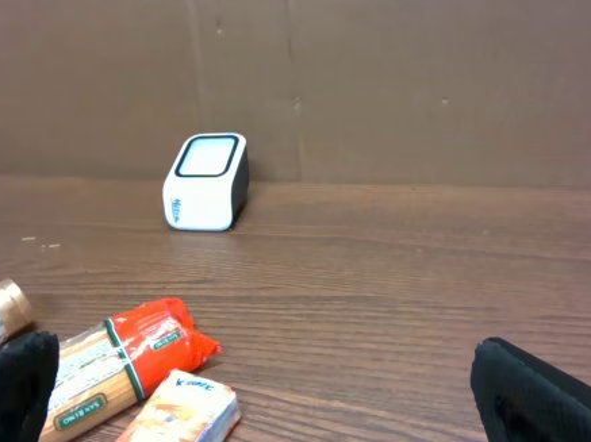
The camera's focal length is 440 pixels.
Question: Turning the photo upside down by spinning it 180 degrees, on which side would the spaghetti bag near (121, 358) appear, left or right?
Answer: right

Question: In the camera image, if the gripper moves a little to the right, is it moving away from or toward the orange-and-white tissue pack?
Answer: away from

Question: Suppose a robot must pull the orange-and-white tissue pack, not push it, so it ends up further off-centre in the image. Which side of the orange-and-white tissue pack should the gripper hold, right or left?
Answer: left

